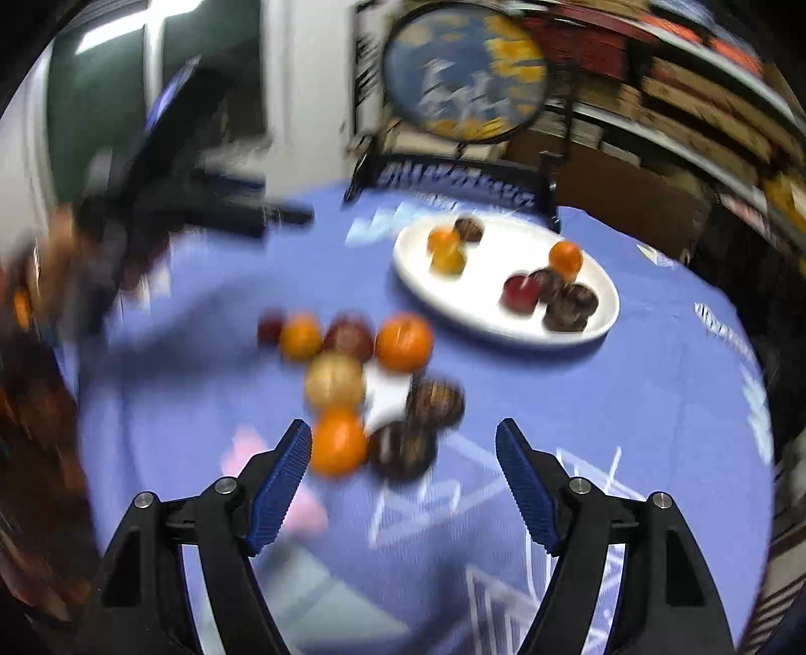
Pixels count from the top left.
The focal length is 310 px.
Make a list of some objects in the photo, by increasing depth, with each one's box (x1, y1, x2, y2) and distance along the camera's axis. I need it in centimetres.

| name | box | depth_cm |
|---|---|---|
| dark brown round fruit | [368, 421, 437, 483] | 16.2 |
| orange fruit | [310, 408, 367, 478] | 16.2 |
| yellow round fruit | [304, 351, 365, 412] | 18.9 |
| dark brown round fruit | [406, 379, 465, 430] | 19.5 |
| orange fruit | [375, 314, 434, 373] | 21.8 |
| dark red round fruit | [323, 316, 374, 363] | 22.1 |
| orange fruit | [279, 313, 322, 361] | 22.1 |
| dark red round fruit | [257, 310, 286, 345] | 24.0 |
| dark brown round fruit | [544, 298, 587, 332] | 25.4 |
| dark red round fruit | [501, 274, 541, 315] | 26.7 |
| dark brown round fruit | [564, 284, 599, 317] | 28.1 |
| dark brown round fruit | [529, 268, 566, 303] | 28.8 |
| orange fruit | [431, 243, 467, 276] | 30.8 |
| orange fruit | [549, 241, 583, 282] | 31.8 |
| orange fruit | [427, 227, 461, 253] | 33.5 |
| dark brown round fruit | [453, 216, 484, 243] | 37.4 |
| white oval plate | [393, 213, 620, 348] | 38.7 |

